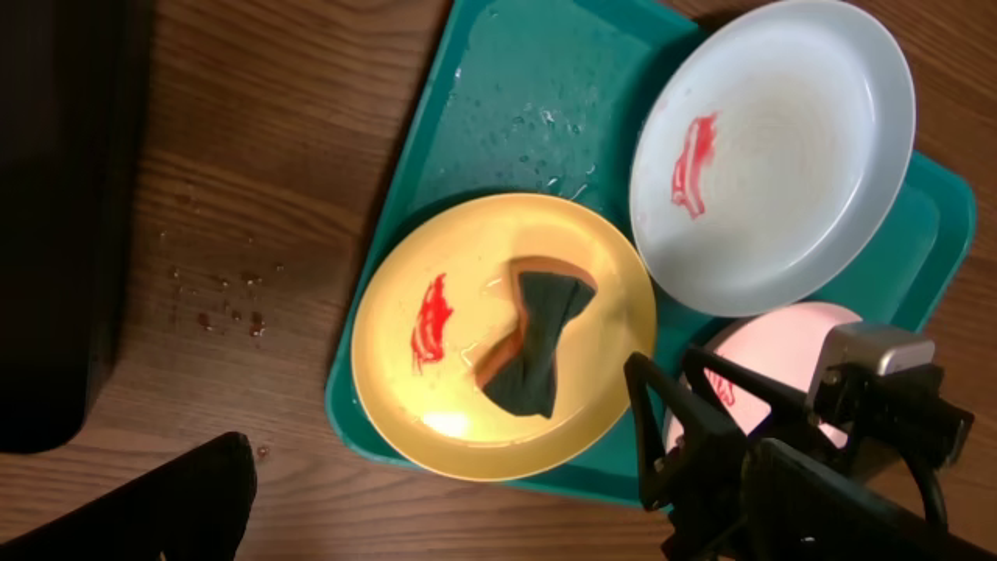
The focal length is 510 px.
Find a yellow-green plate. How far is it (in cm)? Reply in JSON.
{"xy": [441, 285], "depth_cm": 29.8}
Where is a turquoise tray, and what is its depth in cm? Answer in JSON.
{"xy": [552, 70], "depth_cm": 27.9}
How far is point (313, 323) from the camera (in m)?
0.29
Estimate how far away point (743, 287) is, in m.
0.34
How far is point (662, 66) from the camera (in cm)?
29.2
